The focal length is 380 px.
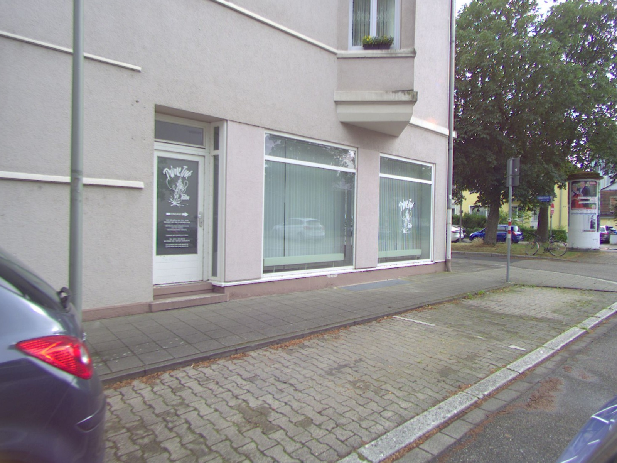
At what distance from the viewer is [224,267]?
6.42 metres

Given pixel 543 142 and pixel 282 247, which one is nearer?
pixel 282 247

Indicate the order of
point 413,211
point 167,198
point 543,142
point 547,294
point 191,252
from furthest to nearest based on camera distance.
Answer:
point 543,142 > point 413,211 > point 547,294 > point 191,252 > point 167,198

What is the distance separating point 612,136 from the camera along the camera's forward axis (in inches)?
922

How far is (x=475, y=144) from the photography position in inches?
720

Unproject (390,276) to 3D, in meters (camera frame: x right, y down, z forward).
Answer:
(2.00, 1.06, 9.46)

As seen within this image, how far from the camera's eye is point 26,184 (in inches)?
179

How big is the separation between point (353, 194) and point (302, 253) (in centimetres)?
188

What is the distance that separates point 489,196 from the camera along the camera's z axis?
21.2 metres

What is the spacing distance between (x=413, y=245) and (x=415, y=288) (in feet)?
8.98

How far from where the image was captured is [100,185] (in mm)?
5101

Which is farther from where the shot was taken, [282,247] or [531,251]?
[531,251]

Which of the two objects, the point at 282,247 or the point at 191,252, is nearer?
the point at 191,252

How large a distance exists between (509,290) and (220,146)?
6.75 metres

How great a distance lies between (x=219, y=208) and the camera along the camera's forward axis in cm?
642

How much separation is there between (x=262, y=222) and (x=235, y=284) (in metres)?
1.19

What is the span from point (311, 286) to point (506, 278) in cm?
557

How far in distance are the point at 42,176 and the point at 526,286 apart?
384 inches

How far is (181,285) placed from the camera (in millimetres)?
6130

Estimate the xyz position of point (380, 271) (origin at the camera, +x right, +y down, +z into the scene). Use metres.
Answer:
(1.70, 0.90, 9.21)

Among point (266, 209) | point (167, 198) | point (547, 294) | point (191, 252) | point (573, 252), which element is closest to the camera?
point (167, 198)

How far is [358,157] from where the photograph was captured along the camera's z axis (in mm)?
8587

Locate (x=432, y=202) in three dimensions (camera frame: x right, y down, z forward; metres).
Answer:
(3.45, -0.77, 10.80)
